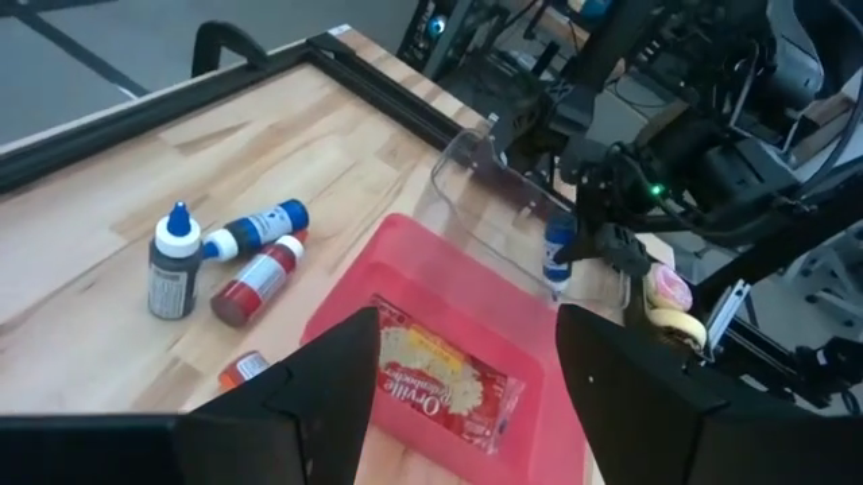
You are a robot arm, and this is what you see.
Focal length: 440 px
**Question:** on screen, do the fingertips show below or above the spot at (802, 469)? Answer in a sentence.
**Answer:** In the photo, the fingertips are above the spot at (802, 469).

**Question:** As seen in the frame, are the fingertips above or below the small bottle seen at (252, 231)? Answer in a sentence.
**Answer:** In the frame, the fingertips are below the small bottle seen at (252, 231).

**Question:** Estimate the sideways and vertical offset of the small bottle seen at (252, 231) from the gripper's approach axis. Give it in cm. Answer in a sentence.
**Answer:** In the gripper's own frame, pointing the fingers straight at the small bottle seen at (252, 231) calls for a shift of 18.0 cm to the left and 6.9 cm down.

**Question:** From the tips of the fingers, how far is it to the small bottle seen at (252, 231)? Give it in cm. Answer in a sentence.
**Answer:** Right now, the small bottle seen at (252, 231) is 34.7 cm from the gripper tips.

